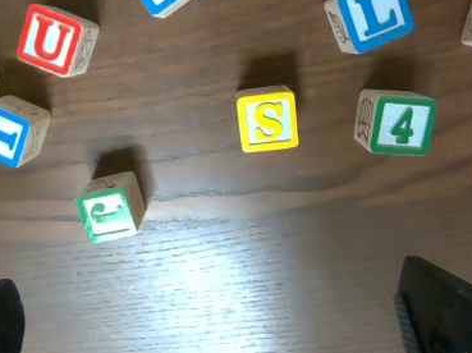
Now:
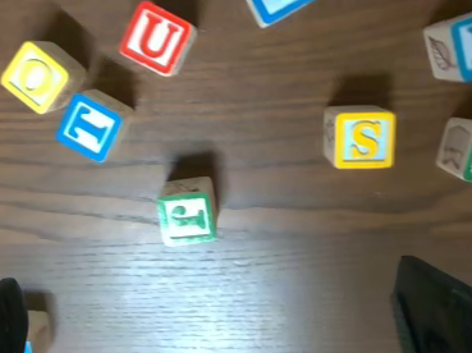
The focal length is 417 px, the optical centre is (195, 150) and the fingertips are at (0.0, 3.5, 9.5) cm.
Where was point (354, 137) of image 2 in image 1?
[257, 120]
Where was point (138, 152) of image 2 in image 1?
[61, 154]
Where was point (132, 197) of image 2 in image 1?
[61, 198]
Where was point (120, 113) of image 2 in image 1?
[30, 117]
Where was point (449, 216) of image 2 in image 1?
[373, 188]
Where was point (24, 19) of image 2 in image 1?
out of view
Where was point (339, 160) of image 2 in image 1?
[245, 144]
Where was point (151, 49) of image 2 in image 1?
[46, 51]
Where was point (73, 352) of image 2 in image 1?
[28, 352]
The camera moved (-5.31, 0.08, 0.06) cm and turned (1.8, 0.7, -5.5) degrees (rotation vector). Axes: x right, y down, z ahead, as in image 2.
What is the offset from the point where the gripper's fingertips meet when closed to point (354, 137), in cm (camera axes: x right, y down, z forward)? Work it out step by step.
Match in image 1: (257, 120)
Lens distortion: small
Corrected for the turn = (257, 120) rotated by (-1.8, -0.7, 5.5) degrees = (254, 139)
Parallax in x = 254 - 354 = -100 px
Pixels from centre = 254 - 195 = 59 px
Depth = (focal length * move right - pixels from centre * move ahead) / parallax = (417 * (-5.31) - 59 * 0.06) / (-100) = (-2214.27 - 3.54) / (-100) = -2217.81 / (-100) = 22.2 cm
Right of the camera = (x - centre x) * depth / focal length = (354 - 195) * 22.2 / 417 = 8.5 cm
Down from the camera = (y - centre y) * depth / focal length = (137 - 150) * 22.2 / 417 = -0.7 cm
Offset = (right, down, depth) - fingertips = (8.5, -0.7, 22.2) - (0.0, 3.5, 9.5) = (8.5, -4.2, 12.7) cm
Between the fingers? no
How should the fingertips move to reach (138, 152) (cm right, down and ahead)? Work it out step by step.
Match in image 1: (61, 154)
Lens distortion: small
Corrected for the turn = (61, 154) rotated by (-1.8, -0.7, 5.5) degrees = (55, 154)
Parallax in x = 55 - 138 = -83 px
Pixels from centre = 55 - 195 = -140 px
Depth = (focal length * move right - pixels from centre * move ahead) / parallax = (417 * (-5.31) - (-140) * 0.06) / (-83) = (-2214.27 - (-8.4)) / (-83) = -2205.87 / (-83) = 26.6 cm
Right of the camera = (x - centre x) * depth / focal length = (138 - 195) * 26.6 / 417 = -3.6 cm
Down from the camera = (y - centre y) * depth / focal length = (152 - 150) * 26.6 / 417 = 0.1 cm
Offset = (right, down, depth) - fingertips = (-3.6, 0.1, 26.6) - (0.0, 3.5, 9.5) = (-3.6, -3.4, 17.1) cm
Between the fingers? no
